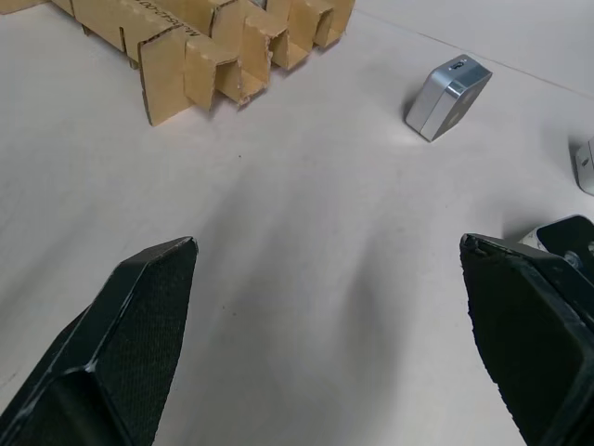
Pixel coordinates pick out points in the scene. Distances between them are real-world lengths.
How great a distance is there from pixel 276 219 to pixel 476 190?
12.8 centimetres

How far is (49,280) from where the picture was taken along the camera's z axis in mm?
149

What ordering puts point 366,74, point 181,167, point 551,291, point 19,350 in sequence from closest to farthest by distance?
point 551,291 < point 19,350 < point 181,167 < point 366,74

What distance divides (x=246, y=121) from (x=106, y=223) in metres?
0.098

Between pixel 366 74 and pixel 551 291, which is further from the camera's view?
pixel 366 74

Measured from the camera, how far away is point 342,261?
179 mm

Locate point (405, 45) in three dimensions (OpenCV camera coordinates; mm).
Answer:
(91, -144, 297)

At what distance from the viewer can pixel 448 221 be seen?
0.205 m

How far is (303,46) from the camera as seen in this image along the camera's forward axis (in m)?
0.245

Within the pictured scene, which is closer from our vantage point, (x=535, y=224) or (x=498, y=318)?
(x=498, y=318)

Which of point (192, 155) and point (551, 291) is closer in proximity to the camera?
point (551, 291)

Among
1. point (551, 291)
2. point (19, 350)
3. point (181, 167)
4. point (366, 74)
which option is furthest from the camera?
point (366, 74)

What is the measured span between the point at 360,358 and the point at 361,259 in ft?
0.156

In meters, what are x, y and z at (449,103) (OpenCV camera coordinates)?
(0.094, -0.071, 0.220)

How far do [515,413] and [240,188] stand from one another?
151 millimetres

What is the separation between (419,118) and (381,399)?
173 mm

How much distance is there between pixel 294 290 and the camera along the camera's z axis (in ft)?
0.545

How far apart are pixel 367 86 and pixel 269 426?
0.723 ft

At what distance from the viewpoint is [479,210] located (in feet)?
0.703

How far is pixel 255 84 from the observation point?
21.7 centimetres

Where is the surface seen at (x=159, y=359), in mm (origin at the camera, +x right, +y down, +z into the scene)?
(-27, 27, 73)

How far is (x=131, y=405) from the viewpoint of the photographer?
0.062 metres

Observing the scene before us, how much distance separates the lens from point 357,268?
178 millimetres
